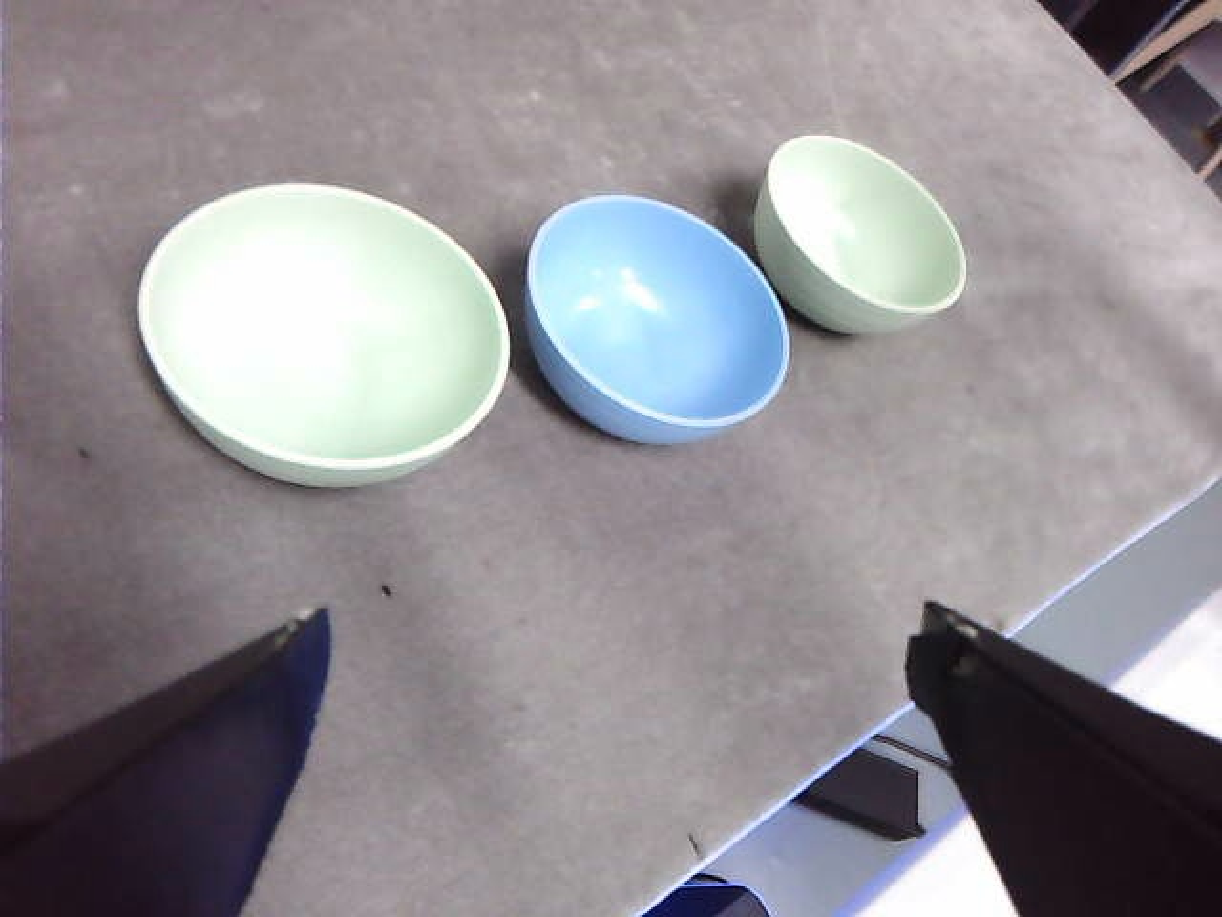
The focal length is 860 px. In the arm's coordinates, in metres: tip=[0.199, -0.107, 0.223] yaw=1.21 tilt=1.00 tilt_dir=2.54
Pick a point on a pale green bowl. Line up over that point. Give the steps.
Pale green bowl: at (327, 331)
Going straight down, the gripper lands at: (412, 872)
Gap right in the image ≈ -0.069 m
Gap up in the image ≈ 0.215 m
Image right, in the arm's axes = (cos(yaw), sin(yaw)) = (cos(1.21), sin(1.21)) = (0.353, 0.936)
Image up, in the arm's axes = (-sin(yaw), cos(yaw)) = (-0.936, 0.353)
Move = gap right · image right + gap up · image up = -0.069 · (0.353, 0.936) + 0.215 · (-0.936, 0.353) = (-0.226, 0.011) m
New position = tip + move = (0.199, -0.107) + (-0.226, 0.011) = (-0.027, -0.096) m
Distance to move = √((-0.226)² + 0.011²) = 0.226 m
Lined up already (within 0.02 m)? 0.226 ≥ 0.02, so no
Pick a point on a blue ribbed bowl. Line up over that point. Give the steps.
Blue ribbed bowl: at (653, 316)
Going straight down, the gripper lands at: (412, 872)
Gap right in the image ≈ 0.091 m
Gap up in the image ≈ 0.279 m
Image right, in the arm's axes = (cos(yaw), sin(yaw)) = (cos(1.21), sin(1.21)) = (0.353, 0.936)
Image up, in the arm's axes = (-sin(yaw), cos(yaw)) = (-0.936, 0.353)
Move = gap right · image right + gap up · image up = 0.091 · (0.353, 0.936) + 0.279 · (-0.936, 0.353) = (-0.229, 0.184) m
New position = tip + move = (0.199, -0.107) + (-0.229, 0.184) = (-0.030, 0.077) m
Distance to move = √((-0.229)² + 0.184²) = 0.294 m
Lined up already (within 0.02 m)? 0.294 ≥ 0.02, so no
